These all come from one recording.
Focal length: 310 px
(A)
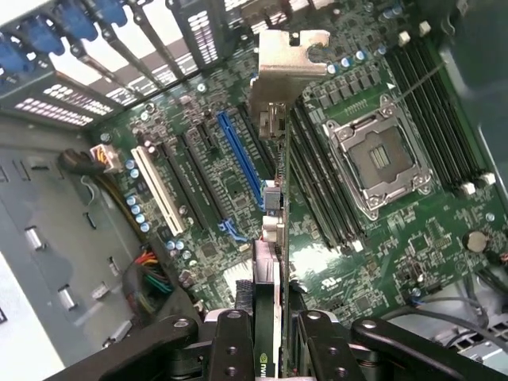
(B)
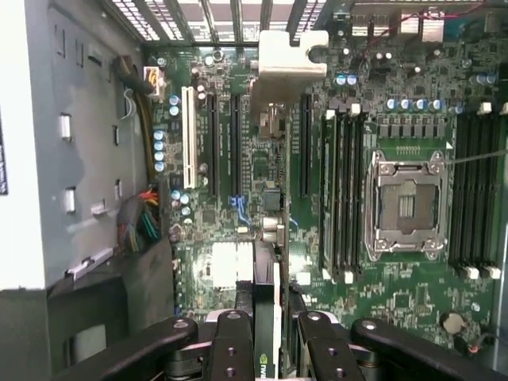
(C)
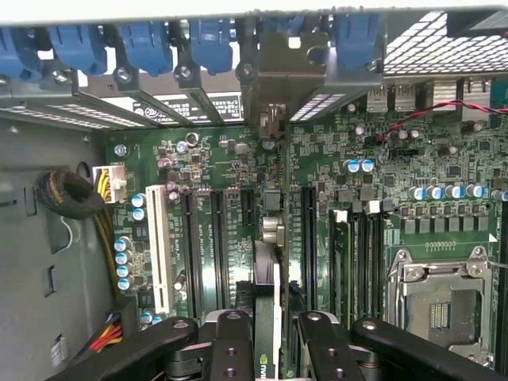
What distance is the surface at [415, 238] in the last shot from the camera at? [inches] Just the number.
8.7
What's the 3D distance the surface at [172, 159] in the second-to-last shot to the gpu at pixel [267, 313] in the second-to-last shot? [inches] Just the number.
7.5
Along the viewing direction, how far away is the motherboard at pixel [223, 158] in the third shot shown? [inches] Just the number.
8.4
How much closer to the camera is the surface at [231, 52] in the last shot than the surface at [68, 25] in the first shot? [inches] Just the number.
2.8
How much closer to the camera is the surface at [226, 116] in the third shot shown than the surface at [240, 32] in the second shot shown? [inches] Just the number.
2.6
